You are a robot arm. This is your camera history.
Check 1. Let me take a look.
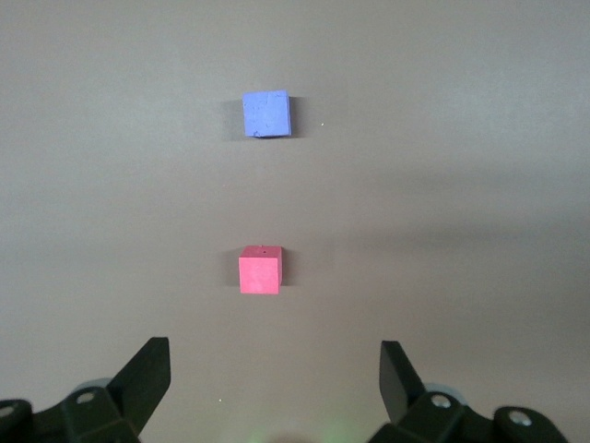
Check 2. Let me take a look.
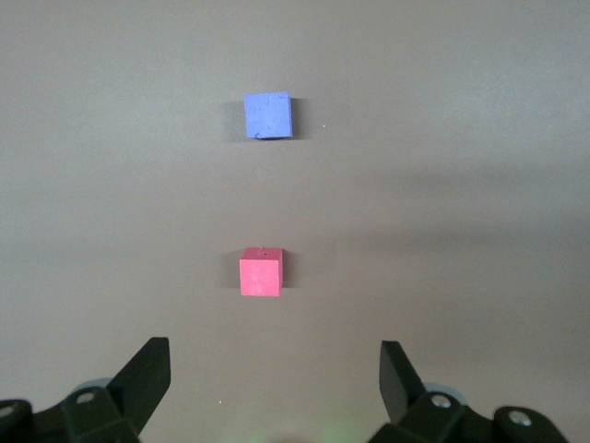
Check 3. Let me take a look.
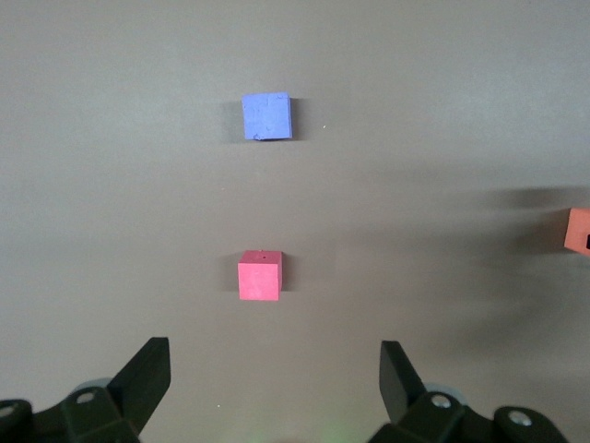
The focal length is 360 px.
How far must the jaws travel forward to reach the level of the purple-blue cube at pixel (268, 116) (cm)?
Around 32.8 centimetres to go.
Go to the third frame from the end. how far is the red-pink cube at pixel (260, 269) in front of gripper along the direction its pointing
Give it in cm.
Something like 37.8 centimetres.
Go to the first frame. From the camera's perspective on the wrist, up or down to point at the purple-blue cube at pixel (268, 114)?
It has to go up to point at the purple-blue cube at pixel (268, 114).
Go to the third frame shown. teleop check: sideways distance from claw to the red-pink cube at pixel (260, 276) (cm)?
Should be 4.6 centimetres to the left.
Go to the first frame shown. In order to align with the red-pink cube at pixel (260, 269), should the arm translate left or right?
Easy: left.
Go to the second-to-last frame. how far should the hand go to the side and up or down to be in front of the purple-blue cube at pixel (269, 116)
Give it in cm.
2.9 centimetres to the left and 18.1 centimetres up should do it.
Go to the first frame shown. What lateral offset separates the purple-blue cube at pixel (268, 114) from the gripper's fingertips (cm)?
3.0 centimetres to the left.
